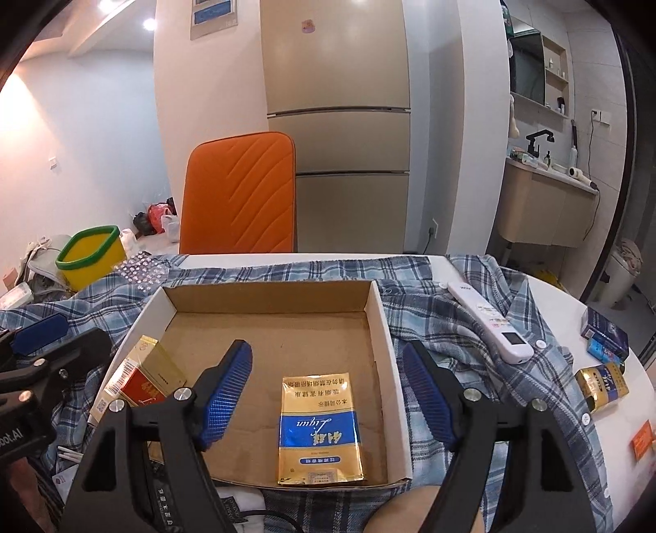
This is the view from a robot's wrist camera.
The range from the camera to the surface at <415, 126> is 45.6 inches.
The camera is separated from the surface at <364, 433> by 6.2 inches.
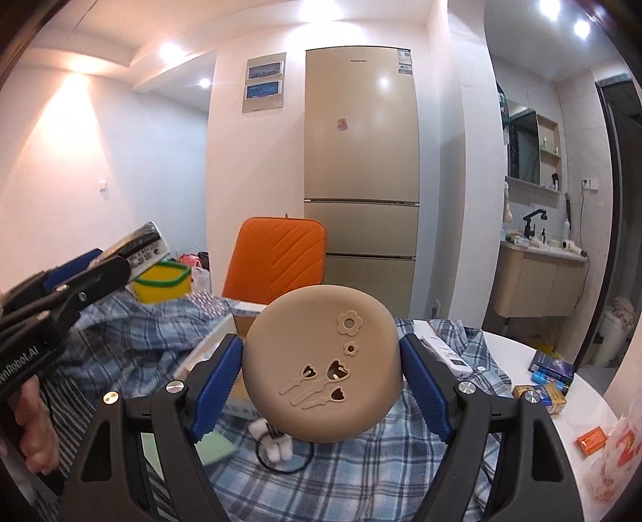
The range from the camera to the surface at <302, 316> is 4.4 inches.
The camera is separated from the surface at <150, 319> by 12.4 inches.
